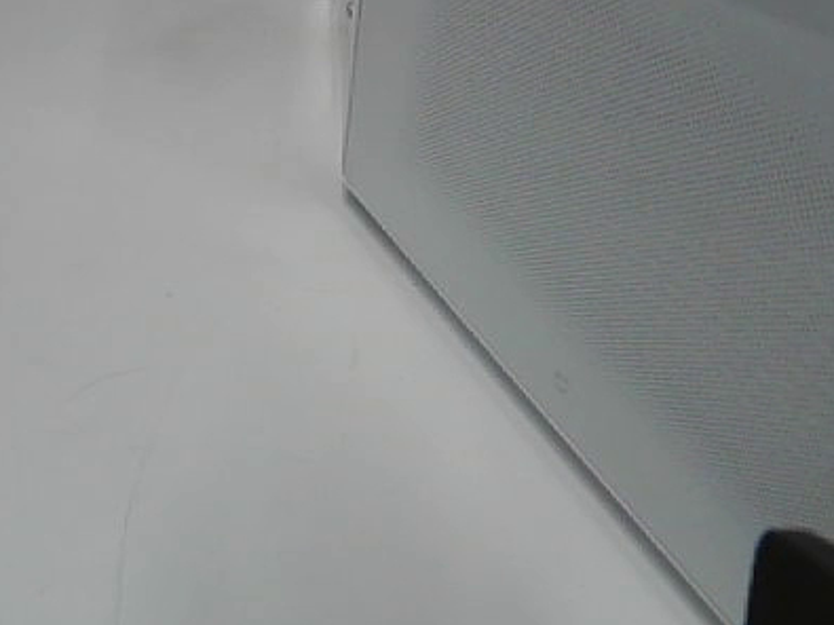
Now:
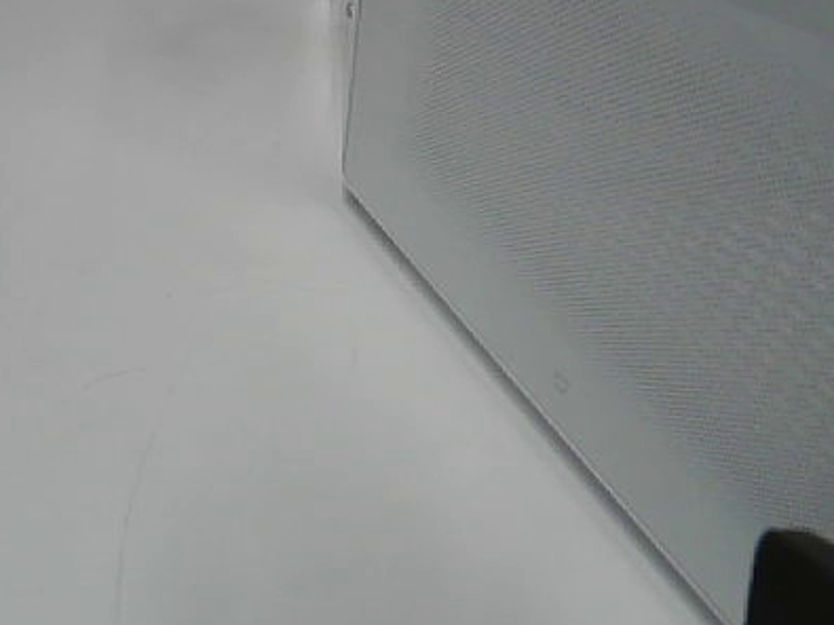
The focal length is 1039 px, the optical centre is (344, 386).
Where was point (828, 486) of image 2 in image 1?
[829, 487]
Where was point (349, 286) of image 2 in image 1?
[349, 286]
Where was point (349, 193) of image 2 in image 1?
[349, 193]
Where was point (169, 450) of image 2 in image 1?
[170, 450]
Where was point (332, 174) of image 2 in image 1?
[332, 174]
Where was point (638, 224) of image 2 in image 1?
[640, 225]
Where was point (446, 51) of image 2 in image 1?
[447, 51]
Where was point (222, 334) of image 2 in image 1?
[222, 334]
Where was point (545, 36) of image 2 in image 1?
[547, 37]
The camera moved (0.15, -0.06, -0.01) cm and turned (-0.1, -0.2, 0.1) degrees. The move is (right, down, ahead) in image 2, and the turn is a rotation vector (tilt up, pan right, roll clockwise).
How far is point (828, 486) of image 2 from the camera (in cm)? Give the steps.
Same point in image 1: (829, 487)
Lens distortion: small
With the camera's turn undone = (829, 487) rotated by (0.1, 0.2, -0.1) degrees = (834, 484)
Disparity in x = 834 - 828 = 6 px, too small to triangulate
Depth by eye ~ 32.3 cm
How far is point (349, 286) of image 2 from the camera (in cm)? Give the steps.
Same point in image 1: (349, 286)
Lens distortion: small
With the camera's turn undone = (349, 286) rotated by (0.1, 0.2, -0.1) degrees = (352, 284)
Disparity in x = 352 - 349 = 3 px, too small to triangulate
Depth by eye ~ 50.2 cm
